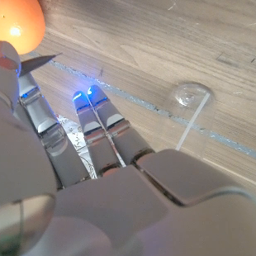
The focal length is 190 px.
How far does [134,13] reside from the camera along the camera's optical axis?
0.701 ft

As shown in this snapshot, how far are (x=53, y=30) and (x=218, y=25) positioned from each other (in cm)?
20.7

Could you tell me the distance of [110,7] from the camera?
0.21m

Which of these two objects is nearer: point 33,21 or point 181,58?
point 33,21

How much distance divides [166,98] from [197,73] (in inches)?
2.62

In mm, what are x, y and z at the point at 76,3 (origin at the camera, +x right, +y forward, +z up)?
(-63, 219, 137)

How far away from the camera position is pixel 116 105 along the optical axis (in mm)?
390

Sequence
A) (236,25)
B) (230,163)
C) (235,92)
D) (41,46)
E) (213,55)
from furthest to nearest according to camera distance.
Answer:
(230,163) > (41,46) > (235,92) > (213,55) > (236,25)

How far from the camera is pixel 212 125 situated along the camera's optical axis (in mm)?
340

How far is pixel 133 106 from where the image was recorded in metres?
0.37

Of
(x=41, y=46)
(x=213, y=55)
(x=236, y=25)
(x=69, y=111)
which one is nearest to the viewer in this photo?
(x=236, y=25)

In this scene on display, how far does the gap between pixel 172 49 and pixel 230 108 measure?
4.57 inches

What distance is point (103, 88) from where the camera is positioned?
35.5 centimetres

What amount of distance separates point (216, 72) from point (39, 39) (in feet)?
0.72

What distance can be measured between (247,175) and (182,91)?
25.8cm

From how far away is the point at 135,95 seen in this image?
342 mm

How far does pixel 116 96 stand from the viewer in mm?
364

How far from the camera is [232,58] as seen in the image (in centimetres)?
23.0

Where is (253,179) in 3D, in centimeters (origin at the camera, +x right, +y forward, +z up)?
(23.8, 45.1, -9.7)

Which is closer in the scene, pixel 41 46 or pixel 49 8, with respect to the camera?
pixel 49 8

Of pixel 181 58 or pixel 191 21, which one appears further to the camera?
pixel 181 58

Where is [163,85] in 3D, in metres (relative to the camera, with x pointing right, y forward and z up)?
(0.046, 0.297, 0.056)

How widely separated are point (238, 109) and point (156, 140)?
0.633 feet
